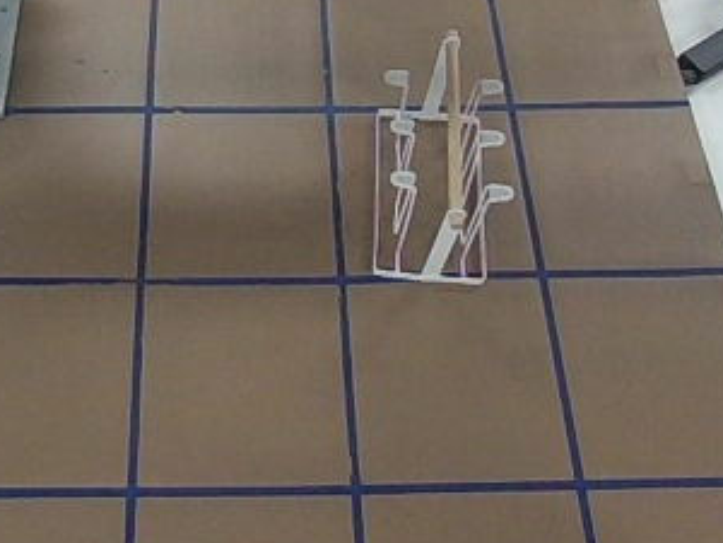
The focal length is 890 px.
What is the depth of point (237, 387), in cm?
100.1
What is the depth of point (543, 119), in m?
1.17
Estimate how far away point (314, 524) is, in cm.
92.9
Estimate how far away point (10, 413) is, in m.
0.99
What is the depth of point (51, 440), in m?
0.97
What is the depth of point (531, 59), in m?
1.22
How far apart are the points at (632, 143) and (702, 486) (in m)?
0.42
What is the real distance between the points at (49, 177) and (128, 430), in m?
0.34
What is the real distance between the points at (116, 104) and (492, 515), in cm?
66.6
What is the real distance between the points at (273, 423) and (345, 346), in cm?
12.2
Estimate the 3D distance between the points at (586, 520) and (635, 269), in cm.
30.0
